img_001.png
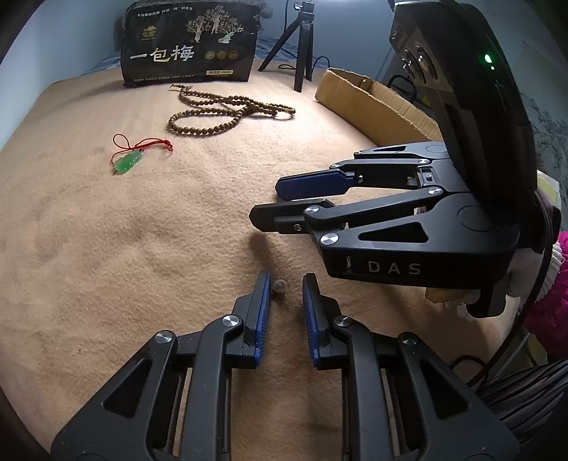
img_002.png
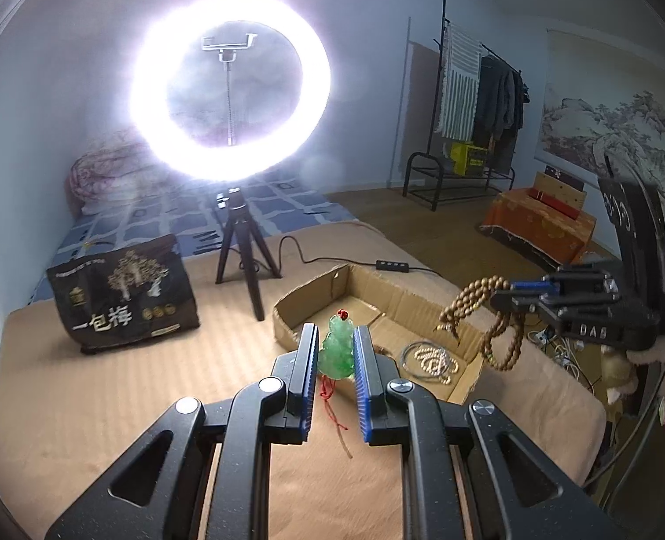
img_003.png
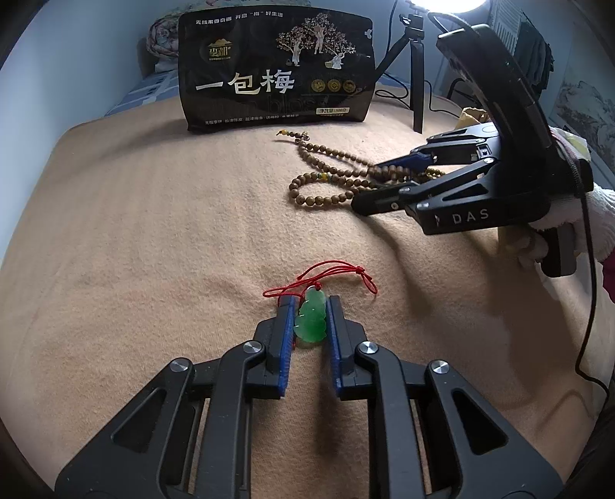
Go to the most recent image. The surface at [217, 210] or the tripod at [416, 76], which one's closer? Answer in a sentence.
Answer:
Of the tripod at [416, 76] and the surface at [217, 210], nearest the camera position is the surface at [217, 210].
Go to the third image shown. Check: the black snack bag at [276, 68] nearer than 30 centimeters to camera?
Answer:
yes
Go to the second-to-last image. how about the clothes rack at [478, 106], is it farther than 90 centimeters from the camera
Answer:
yes
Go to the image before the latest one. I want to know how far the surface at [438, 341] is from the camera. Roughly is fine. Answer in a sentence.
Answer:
The distance from the camera to the surface at [438, 341] is 38 centimeters.
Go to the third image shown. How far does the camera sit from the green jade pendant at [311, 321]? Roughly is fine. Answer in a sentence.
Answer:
From where the picture was taken, the green jade pendant at [311, 321] is about 11 centimeters away.
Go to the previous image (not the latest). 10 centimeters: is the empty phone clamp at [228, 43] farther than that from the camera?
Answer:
yes
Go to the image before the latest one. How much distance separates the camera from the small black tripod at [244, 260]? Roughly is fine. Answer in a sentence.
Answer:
Along the camera's viewing axis, the small black tripod at [244, 260] is 40 centimeters out.
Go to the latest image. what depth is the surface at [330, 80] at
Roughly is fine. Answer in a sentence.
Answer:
The camera sees the surface at [330, 80] at a depth of 23 centimeters.
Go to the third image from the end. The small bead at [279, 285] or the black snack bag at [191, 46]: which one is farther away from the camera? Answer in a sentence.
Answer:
Measured from the camera, the farther of the small bead at [279, 285] and the black snack bag at [191, 46] is the black snack bag.
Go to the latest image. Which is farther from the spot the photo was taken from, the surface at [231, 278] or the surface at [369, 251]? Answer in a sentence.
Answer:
Between the surface at [369, 251] and the surface at [231, 278], the one that lies farther from the camera is the surface at [369, 251].
